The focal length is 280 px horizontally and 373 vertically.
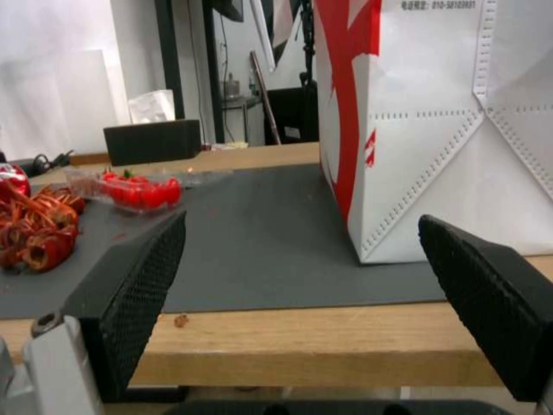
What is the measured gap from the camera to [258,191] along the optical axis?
0.435m

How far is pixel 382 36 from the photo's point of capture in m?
0.191

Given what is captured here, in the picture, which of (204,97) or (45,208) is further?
(204,97)

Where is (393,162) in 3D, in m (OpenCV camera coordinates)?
(0.089, -0.026, 0.211)

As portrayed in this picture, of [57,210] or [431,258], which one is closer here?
[431,258]

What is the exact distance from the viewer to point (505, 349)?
77 mm

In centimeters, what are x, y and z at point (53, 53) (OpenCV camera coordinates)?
(-66.1, -34.3, 81.0)

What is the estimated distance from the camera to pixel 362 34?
0.203 meters

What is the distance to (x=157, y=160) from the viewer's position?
76.6 centimetres

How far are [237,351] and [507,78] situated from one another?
9.14 inches

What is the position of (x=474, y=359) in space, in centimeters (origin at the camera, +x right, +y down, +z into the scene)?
(11.0, 6.3, 15.2)

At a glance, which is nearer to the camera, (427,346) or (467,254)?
(467,254)

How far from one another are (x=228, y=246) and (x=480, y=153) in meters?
0.226

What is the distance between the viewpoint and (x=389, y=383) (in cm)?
15.7

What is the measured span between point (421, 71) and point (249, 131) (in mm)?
2248

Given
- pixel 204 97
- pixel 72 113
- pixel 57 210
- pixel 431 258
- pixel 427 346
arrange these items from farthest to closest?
1. pixel 204 97
2. pixel 72 113
3. pixel 57 210
4. pixel 427 346
5. pixel 431 258

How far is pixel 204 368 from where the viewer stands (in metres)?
0.168

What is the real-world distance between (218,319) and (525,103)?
0.247m

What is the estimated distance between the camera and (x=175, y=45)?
3.023 feet

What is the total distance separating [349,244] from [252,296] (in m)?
0.107

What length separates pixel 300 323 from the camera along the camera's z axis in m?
0.182

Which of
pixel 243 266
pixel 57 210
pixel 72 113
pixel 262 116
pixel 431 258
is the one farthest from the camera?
pixel 262 116

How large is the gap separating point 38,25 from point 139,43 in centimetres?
26.3
